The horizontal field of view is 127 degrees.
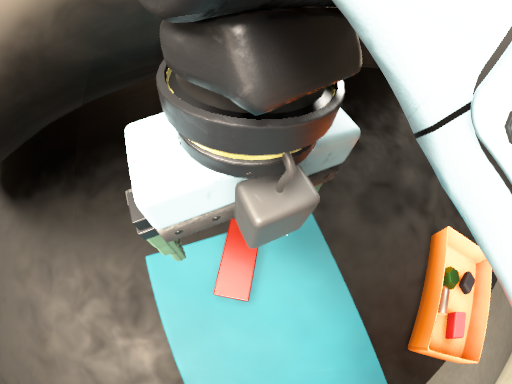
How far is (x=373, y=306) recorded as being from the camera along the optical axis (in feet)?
1.03

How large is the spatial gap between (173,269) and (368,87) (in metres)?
0.73

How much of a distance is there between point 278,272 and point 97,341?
1.012 ft

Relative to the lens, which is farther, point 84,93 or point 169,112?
point 84,93

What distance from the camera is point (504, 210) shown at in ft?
0.05

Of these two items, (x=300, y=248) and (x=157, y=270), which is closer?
(x=157, y=270)

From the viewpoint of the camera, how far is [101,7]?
0.328 ft

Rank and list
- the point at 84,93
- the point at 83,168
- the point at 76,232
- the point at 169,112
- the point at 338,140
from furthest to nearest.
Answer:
the point at 83,168
the point at 76,232
the point at 84,93
the point at 338,140
the point at 169,112

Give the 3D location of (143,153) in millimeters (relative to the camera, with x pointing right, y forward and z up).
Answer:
(-47, 87, 16)

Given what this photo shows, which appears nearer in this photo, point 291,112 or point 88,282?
point 291,112

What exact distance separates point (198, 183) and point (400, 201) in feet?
1.54

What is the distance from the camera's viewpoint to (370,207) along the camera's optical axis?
1.332ft

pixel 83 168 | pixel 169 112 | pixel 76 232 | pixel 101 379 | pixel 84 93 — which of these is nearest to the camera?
pixel 169 112

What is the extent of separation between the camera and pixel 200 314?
0.28m

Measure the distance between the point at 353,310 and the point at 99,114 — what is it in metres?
0.68

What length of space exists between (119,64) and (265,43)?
20.2cm

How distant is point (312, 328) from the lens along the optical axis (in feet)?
0.94

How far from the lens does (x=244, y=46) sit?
0.132 feet

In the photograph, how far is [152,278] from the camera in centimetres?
30.1

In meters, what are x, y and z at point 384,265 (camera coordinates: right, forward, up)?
(0.226, 0.350, -0.129)

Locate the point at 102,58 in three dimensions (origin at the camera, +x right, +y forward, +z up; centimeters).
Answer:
(-13.2, 14.5, 11.5)

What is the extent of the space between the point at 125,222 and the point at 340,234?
14.43 inches

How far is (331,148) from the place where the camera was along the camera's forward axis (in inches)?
4.19
